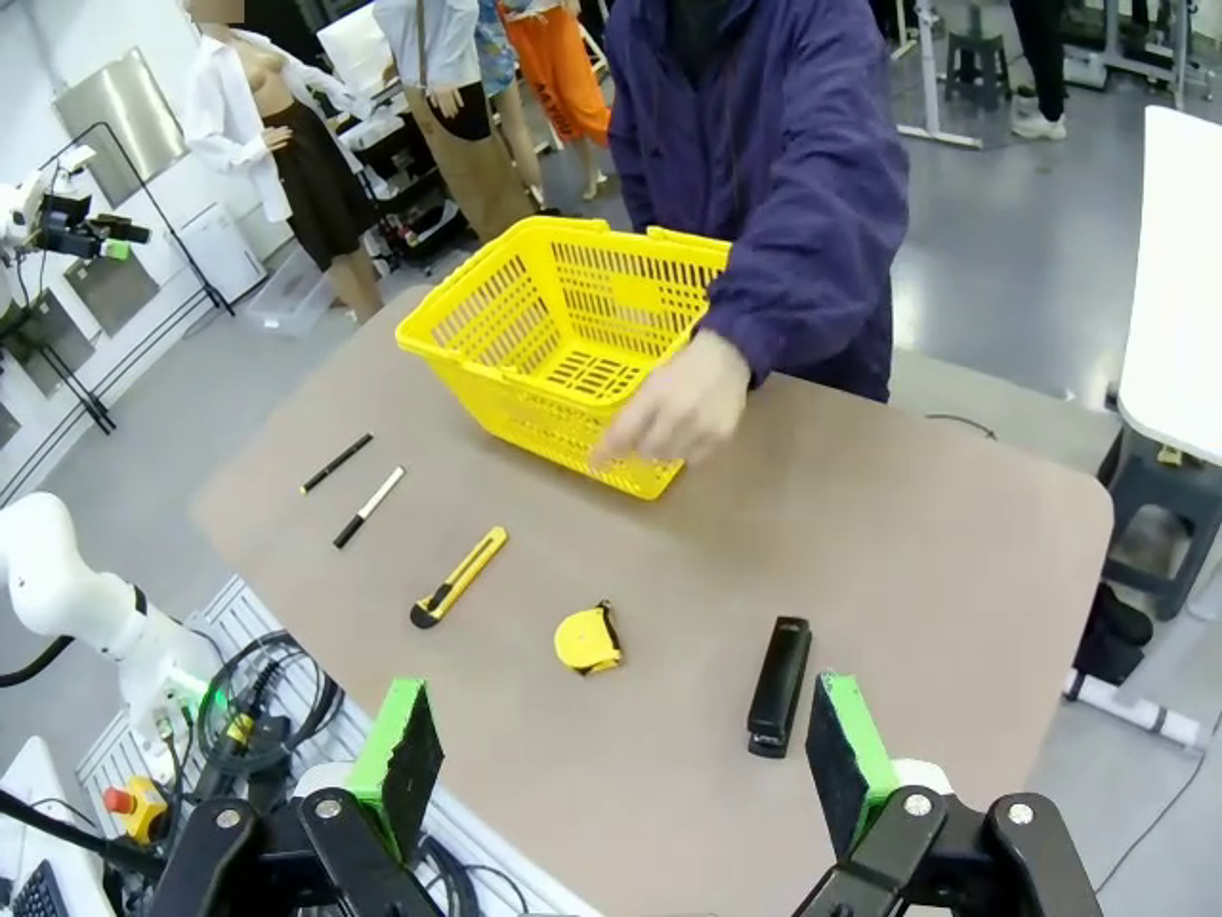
The width across the tape measure at pixel (587, 640) works out to 5.8 centimetres.
Of the basket at pixel (545, 333) and the tape measure at pixel (587, 640), the lower depth value goes to the tape measure.
